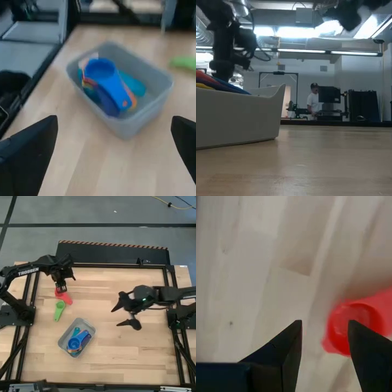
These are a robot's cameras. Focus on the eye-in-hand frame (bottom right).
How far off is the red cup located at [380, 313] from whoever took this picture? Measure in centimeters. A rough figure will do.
16 centimeters.
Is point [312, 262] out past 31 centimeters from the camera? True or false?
False.
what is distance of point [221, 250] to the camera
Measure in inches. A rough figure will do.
8 inches.
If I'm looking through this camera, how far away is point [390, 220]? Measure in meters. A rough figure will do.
0.17 meters.
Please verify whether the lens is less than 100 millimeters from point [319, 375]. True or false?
False.
